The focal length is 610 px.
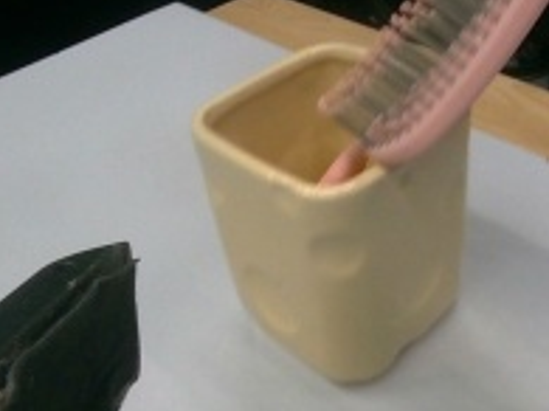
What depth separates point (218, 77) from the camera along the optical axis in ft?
1.570

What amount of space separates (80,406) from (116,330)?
0.012 metres

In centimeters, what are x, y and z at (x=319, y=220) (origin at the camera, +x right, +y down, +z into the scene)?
(1.4, 0.5, 18.9)

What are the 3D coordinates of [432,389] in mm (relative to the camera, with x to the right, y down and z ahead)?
(66, 77, 246)

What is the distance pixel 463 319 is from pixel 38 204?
10.36 inches

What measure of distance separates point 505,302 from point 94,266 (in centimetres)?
23.4

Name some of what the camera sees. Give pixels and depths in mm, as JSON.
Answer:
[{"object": "brush", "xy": [454, 23], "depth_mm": 157}, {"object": "cup", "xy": [347, 235], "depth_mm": 193}]

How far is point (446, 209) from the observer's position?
22.1 centimetres

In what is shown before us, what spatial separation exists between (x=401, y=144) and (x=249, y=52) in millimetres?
357

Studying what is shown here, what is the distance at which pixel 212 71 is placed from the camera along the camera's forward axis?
487 millimetres

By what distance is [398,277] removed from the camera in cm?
21.8

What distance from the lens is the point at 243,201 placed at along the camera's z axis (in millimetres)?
215

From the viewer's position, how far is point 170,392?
26.8cm

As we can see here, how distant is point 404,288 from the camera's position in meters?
0.226

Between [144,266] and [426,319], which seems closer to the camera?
[426,319]

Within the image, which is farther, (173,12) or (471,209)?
(173,12)

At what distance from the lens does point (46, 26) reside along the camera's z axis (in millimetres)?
1262

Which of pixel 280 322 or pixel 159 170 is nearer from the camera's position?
pixel 280 322
